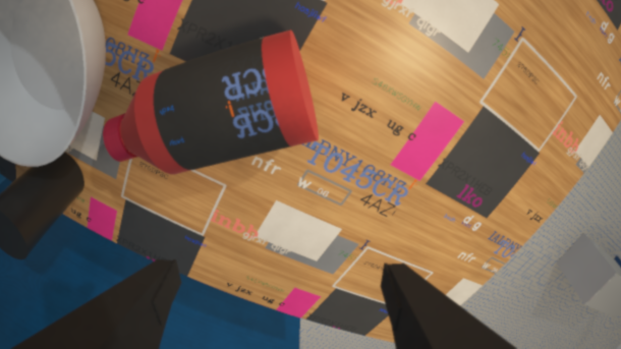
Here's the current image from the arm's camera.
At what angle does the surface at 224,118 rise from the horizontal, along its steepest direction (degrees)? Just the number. 3
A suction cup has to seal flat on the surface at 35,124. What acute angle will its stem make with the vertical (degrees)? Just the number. 62
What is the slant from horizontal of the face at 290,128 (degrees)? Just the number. 23
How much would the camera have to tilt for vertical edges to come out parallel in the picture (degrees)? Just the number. 60
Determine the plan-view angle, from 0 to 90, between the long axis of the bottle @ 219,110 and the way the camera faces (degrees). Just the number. 76
